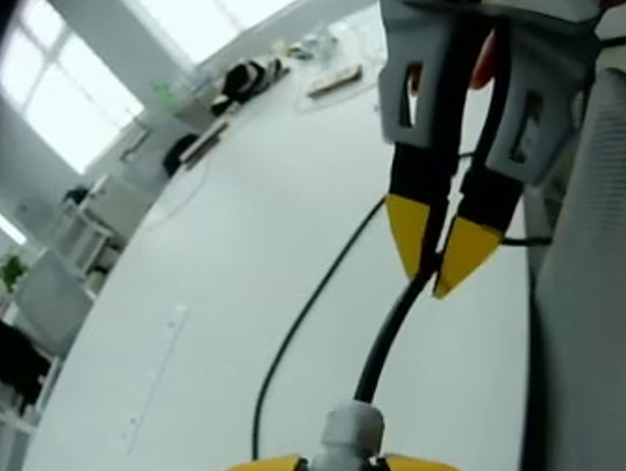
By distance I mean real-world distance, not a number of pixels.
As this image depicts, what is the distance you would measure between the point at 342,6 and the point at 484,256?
2262mm

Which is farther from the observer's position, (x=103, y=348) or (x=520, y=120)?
(x=103, y=348)

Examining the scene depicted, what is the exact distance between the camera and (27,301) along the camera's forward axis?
1324mm

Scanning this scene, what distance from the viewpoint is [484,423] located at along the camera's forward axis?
0.276m

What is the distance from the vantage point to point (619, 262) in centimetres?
17.6

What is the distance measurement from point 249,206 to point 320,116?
0.963ft

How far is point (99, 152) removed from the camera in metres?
3.340

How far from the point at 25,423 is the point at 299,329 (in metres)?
2.235

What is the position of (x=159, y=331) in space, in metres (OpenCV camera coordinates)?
(-0.294, 0.176, 0.697)

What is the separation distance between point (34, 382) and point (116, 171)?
2.018 metres

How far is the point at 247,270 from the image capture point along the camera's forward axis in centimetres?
65.0

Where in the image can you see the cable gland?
[348, 442]

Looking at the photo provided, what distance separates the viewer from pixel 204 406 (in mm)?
488

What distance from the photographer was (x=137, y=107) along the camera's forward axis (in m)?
2.896

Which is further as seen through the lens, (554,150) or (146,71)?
(146,71)

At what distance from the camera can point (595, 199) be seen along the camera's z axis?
7.74 inches

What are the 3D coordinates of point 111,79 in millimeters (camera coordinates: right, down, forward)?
(-1628, -1290, 2719)

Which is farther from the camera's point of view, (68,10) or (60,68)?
(60,68)
